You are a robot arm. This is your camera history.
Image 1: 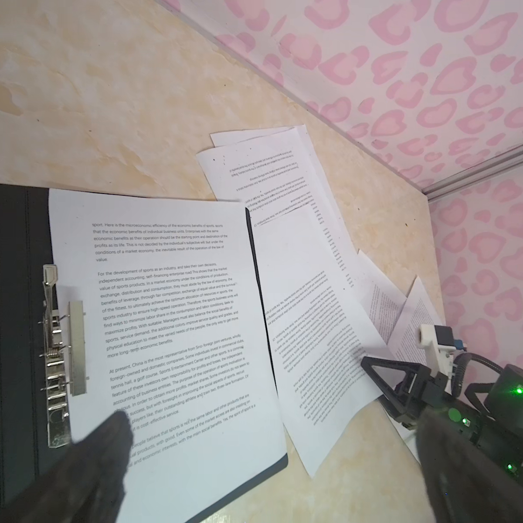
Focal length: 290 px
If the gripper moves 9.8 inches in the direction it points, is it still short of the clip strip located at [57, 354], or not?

no

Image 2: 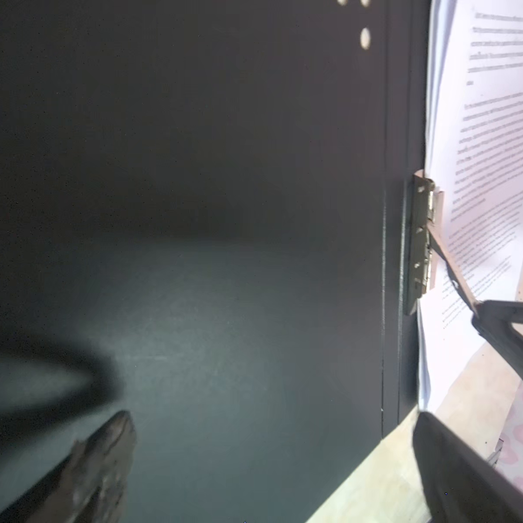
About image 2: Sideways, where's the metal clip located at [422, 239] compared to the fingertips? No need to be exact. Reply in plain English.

Relative to the jaws, the side-to-side position of the metal clip located at [422, 239] is 4 inches right.

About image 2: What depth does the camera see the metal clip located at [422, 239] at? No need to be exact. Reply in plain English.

From where the picture was taken, the metal clip located at [422, 239] is about 7 inches away.

